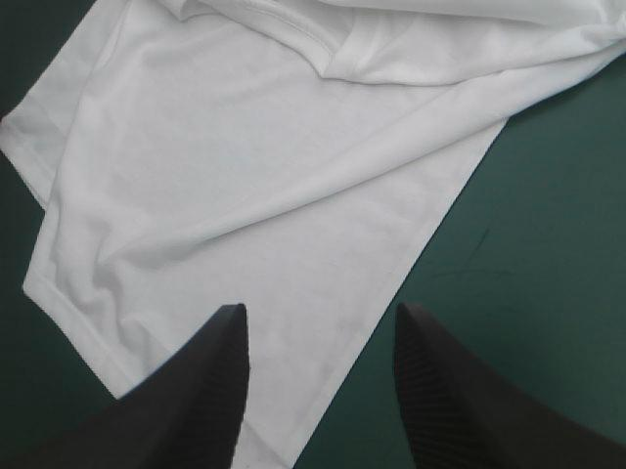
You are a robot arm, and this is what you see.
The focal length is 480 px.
* **direct distance the surface at (x=32, y=435)–the surface at (x=480, y=77):** 425 millimetres
* **the surface at (x=68, y=257) distance to camera:** 409 millimetres
* **farther item, the surface at (x=480, y=77) vs the surface at (x=440, y=374):** the surface at (x=480, y=77)
* **Euclidean the surface at (x=257, y=395)–the surface at (x=440, y=374):** 263 millimetres
